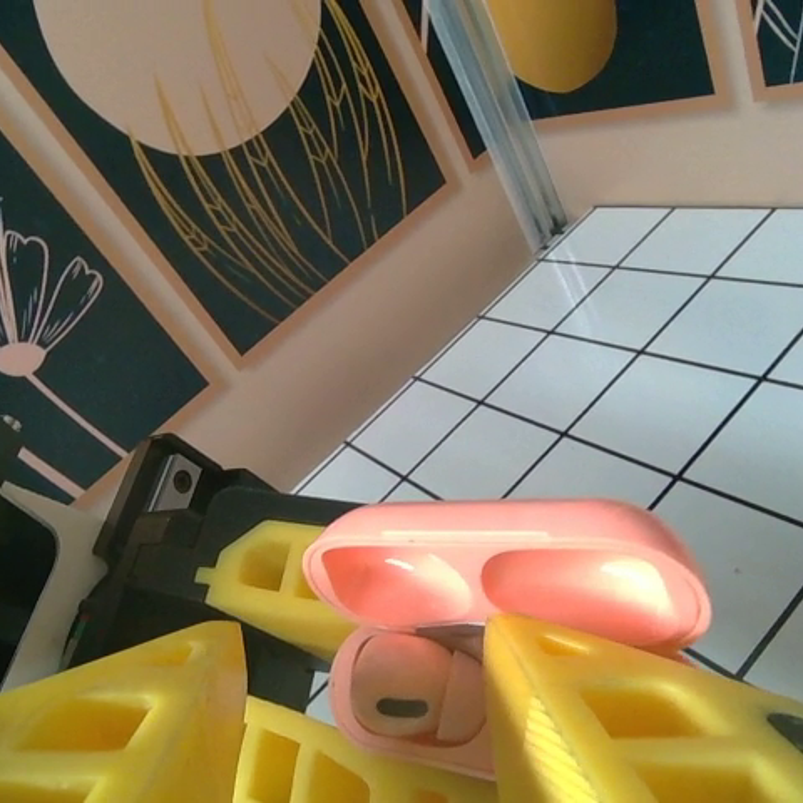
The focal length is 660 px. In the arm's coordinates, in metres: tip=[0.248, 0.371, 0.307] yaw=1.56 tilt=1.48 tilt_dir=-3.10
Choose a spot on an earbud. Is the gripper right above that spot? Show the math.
Earbud: at (417, 686)
Spot straight below the gripper: (423, 724)
Gap right in the image ≈ 0.000 m
Gap up in the image ≈ 0.005 m
Image right, in the arm's axes = (cos(yaw), sin(yaw)) = (cos(1.56), sin(1.56)) = (0.011, 1.000)
Image up, in the arm's axes = (-sin(yaw), cos(yaw)) = (-1.000, 0.011)
Move = gap right × image right + gap up × image up = 0.000 × (0.011, 1.000) + 0.005 × (-1.000, 0.011) = (-0.005, 0.000) m
Target = tip + move = (0.248, 0.371) + (-0.005, 0.000) = (0.243, 0.371) m
Length of the move = √((-0.005)² + 0.000²) = 0.005 m
Lined up (within 0.02 m)? 0.005 < 0.02, so yes
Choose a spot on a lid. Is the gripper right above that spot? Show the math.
Lid: at (599, 567)
Spot straight below the gripper: (423, 724)
Gap right in the image ≈ 0.034 m
Gap up in the image ≈ 0.003 m
Image right, in the arm's axes = (cos(yaw), sin(yaw)) = (cos(1.56), sin(1.56)) = (0.011, 1.000)
Image up, in the arm's axes = (-sin(yaw), cos(yaw)) = (-1.000, 0.011)
Move = gap right × image right + gap up × image up = 0.034 × (0.011, 1.000) + 0.003 × (-1.000, 0.011) = (-0.003, 0.034) m
Target = tip + move = (0.248, 0.371) + (-0.003, 0.034) = (0.245, 0.405) m
Length of the move = √((-0.003)² + 0.034²) = 0.034 m
Lined up (within 0.02 m)? 0.034 ≥ 0.02, so no
